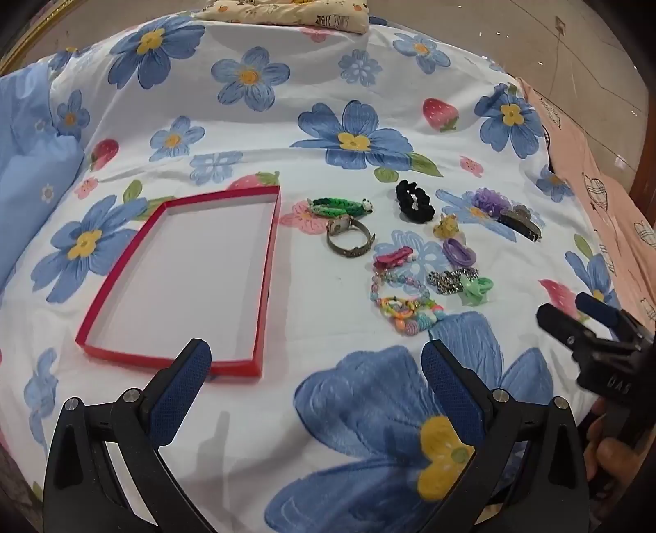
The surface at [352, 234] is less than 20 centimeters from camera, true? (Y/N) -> N
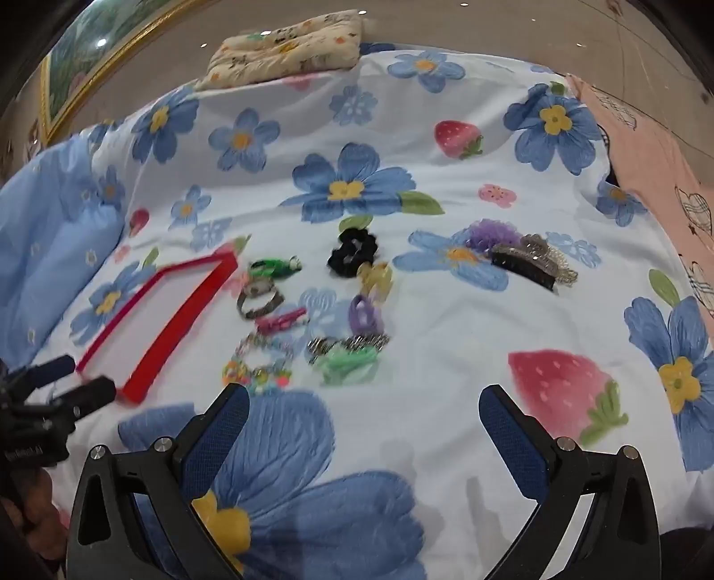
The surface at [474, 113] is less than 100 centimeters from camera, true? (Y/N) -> Y
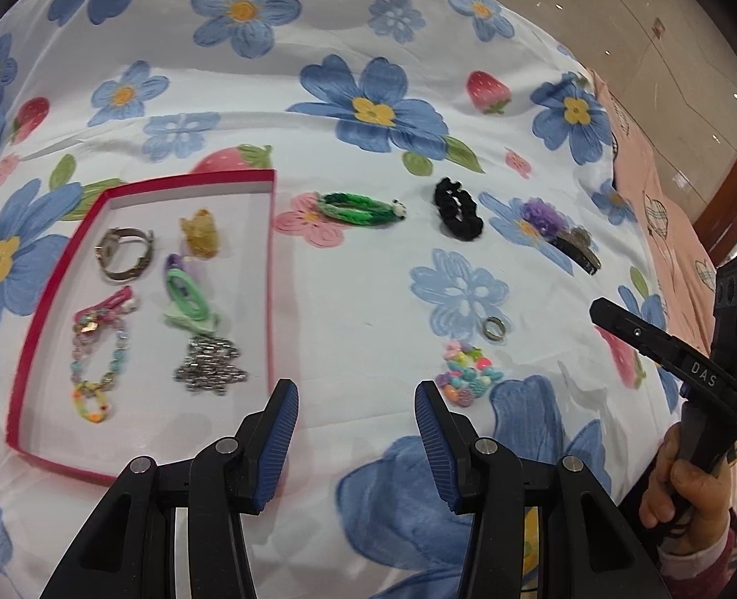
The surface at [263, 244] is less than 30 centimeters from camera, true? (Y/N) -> Y
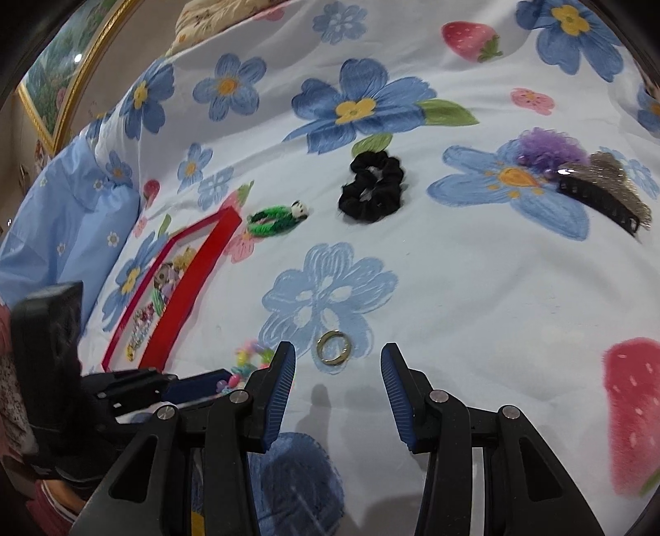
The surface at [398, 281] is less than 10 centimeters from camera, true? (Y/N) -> N
